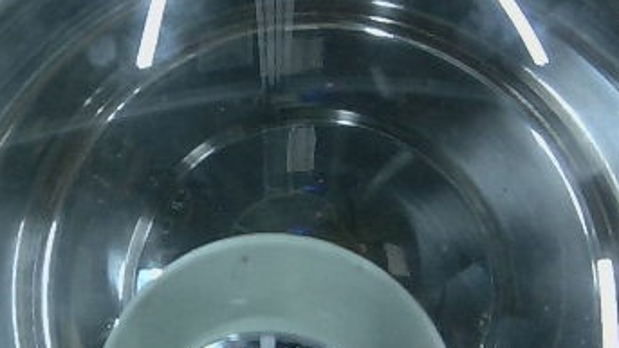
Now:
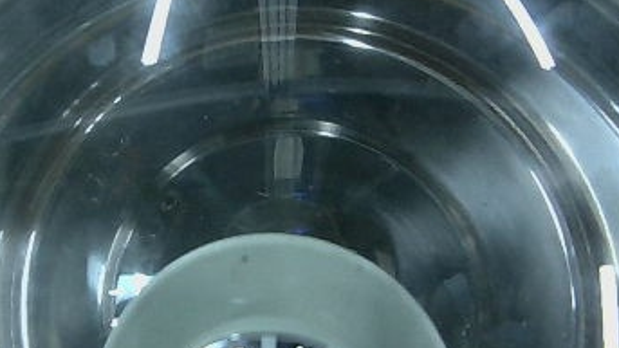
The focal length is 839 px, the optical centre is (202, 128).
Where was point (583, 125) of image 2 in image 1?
[603, 106]
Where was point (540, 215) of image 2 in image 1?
[560, 200]
